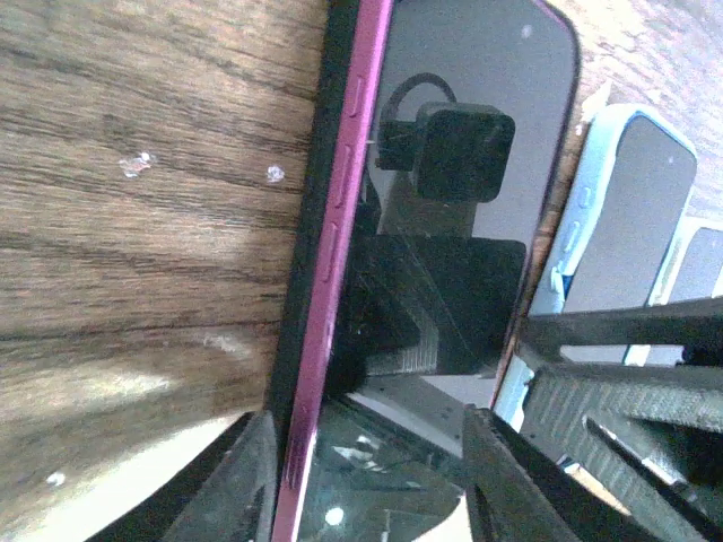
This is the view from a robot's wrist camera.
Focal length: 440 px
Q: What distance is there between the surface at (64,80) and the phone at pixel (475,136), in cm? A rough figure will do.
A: That's roughly 8cm.
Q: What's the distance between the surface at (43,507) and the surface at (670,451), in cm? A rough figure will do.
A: Best guess: 15cm.
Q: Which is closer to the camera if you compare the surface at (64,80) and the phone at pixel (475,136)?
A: It looks like the surface at (64,80) is nearer.
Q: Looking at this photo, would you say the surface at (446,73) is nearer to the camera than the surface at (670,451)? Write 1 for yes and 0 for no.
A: 1
